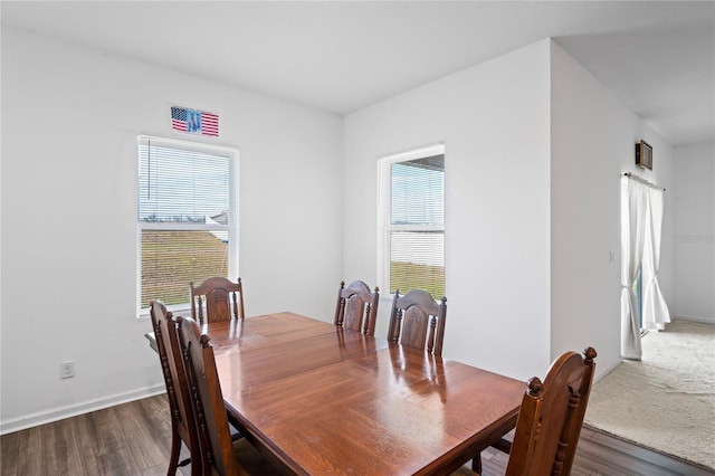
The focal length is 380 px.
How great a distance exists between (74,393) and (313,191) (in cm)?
273

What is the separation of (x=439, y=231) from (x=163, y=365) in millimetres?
2625

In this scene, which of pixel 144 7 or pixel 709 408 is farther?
pixel 709 408

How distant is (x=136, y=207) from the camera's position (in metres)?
3.04

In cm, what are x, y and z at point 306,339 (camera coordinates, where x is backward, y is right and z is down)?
(-218, -29, 59)

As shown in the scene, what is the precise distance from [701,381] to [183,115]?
516cm

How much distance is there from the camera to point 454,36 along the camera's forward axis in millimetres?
2682

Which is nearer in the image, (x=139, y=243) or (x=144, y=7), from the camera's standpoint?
(x=144, y=7)

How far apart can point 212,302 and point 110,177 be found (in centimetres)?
129

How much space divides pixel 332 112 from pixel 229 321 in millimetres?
2746

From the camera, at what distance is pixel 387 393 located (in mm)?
1425

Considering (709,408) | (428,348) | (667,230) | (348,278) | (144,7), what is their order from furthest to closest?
(667,230) → (348,278) → (709,408) → (144,7) → (428,348)

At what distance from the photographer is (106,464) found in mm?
2150

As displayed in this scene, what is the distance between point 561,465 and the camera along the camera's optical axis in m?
0.96

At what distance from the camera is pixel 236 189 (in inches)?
143

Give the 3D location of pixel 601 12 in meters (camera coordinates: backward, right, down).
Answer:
(-2.38, 1.54, -1.42)

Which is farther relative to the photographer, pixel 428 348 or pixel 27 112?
pixel 27 112

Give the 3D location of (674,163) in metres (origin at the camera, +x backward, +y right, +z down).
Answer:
(-5.88, 4.96, -1.16)

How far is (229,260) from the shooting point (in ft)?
11.9

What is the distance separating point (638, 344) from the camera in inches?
155

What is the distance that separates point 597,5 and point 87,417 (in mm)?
4388

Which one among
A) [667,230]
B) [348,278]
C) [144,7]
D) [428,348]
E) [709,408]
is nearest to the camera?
[428,348]

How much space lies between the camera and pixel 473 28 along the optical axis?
2.58m
